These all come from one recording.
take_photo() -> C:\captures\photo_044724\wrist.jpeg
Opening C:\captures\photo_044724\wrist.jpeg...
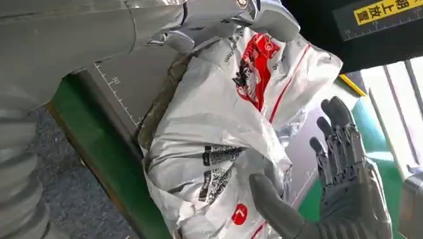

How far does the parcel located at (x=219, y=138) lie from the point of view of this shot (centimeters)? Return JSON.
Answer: {"result_cm": 24.9}
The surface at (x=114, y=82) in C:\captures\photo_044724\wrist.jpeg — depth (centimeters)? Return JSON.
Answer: {"result_cm": 25.9}
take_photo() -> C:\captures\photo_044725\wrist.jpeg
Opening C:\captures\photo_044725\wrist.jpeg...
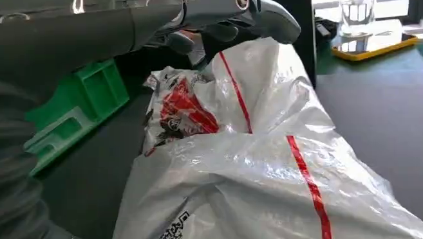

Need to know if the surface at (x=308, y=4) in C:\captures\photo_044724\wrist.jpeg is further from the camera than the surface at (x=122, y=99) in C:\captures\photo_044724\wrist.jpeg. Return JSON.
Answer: {"result": true}
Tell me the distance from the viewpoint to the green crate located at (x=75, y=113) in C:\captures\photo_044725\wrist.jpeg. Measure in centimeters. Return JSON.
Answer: {"result_cm": 39.4}
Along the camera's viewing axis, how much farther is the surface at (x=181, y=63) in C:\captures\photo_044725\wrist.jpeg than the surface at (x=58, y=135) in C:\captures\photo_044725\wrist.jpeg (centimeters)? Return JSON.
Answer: {"result_cm": 17.1}
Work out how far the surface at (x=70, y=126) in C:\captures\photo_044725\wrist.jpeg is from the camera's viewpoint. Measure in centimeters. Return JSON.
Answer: {"result_cm": 39.2}
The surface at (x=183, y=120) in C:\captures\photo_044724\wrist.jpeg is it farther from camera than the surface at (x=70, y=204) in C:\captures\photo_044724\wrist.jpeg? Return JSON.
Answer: {"result": false}
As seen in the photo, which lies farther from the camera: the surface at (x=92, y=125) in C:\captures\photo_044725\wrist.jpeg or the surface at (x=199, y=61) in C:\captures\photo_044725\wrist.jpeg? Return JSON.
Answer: {"result": "surface at (x=199, y=61) in C:\\captures\\photo_044725\\wrist.jpeg"}
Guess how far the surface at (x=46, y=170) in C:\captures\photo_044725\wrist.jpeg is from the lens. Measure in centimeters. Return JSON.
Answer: {"result_cm": 35.4}
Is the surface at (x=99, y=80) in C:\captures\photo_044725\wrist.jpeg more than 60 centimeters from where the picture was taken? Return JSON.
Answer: {"result": false}
